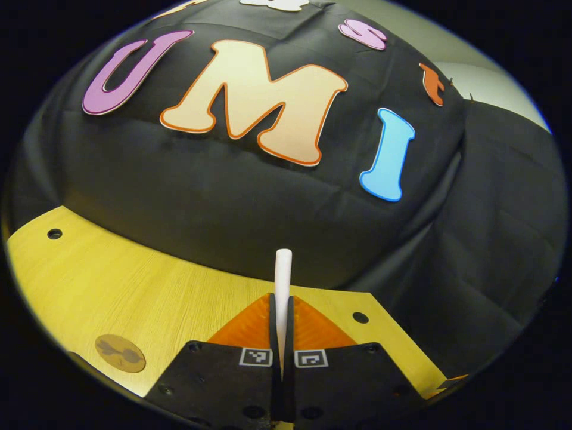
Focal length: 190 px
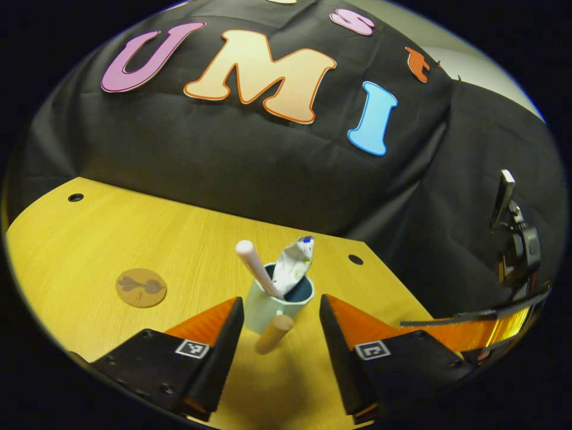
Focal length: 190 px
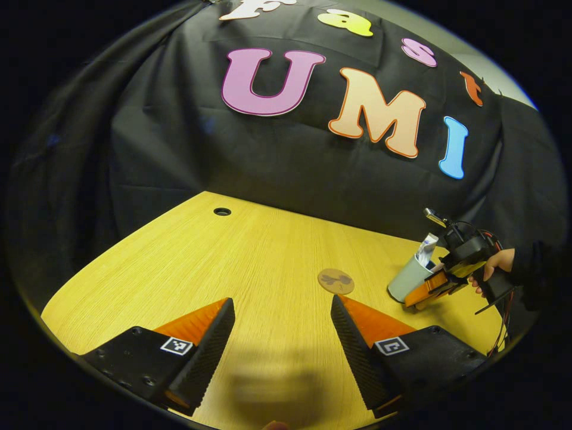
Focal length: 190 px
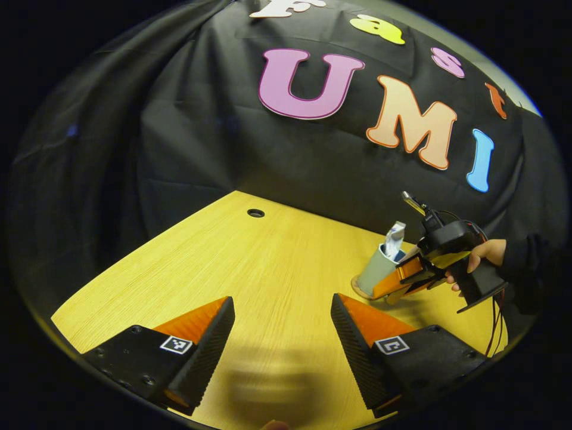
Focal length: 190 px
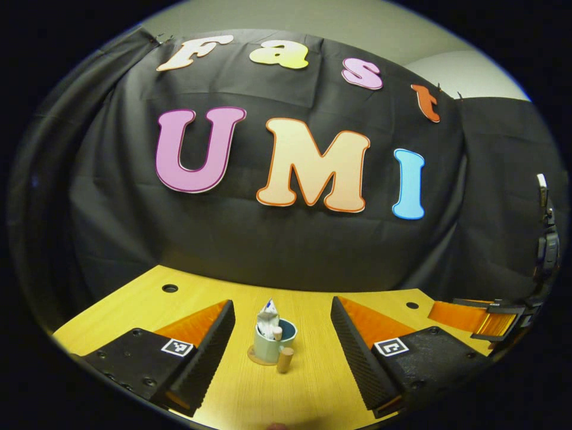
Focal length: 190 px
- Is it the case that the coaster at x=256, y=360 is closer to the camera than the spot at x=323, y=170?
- yes
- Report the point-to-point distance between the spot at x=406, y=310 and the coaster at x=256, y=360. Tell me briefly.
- It's about 22.9 in.
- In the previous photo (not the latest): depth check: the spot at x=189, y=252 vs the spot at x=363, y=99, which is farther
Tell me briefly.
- The spot at x=363, y=99, by depth.
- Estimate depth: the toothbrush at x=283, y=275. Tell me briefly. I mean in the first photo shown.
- The depth is 5.3 in.
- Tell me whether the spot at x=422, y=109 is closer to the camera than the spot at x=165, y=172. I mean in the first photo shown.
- no
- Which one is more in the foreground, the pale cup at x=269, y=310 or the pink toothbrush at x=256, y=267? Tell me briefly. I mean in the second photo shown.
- The pink toothbrush.
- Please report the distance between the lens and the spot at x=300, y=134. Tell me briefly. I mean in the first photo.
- It's roughly 15.1 in from the lens.
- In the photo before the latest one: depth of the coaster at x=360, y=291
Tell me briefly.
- Around 14.1 in.
